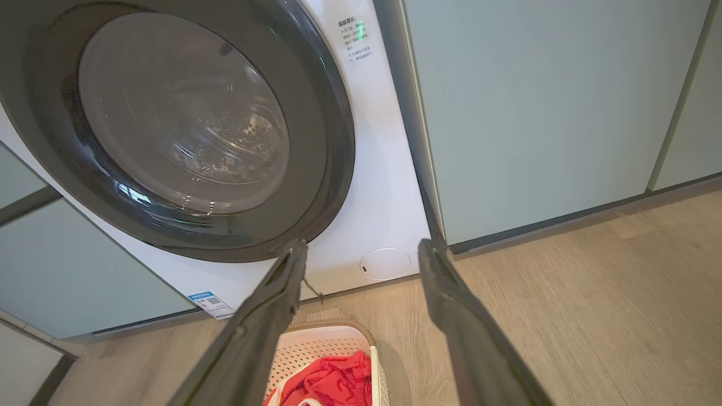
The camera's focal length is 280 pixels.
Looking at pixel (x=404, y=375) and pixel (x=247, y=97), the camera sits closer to pixel (x=247, y=97).
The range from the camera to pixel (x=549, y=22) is 36.5cm.
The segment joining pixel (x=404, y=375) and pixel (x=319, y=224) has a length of 33.0cm.
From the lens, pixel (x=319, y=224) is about 48.7cm away.
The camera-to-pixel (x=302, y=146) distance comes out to 41.3cm.
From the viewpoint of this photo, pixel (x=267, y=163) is 47.5cm away.
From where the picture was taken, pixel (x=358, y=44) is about 35.4cm away.
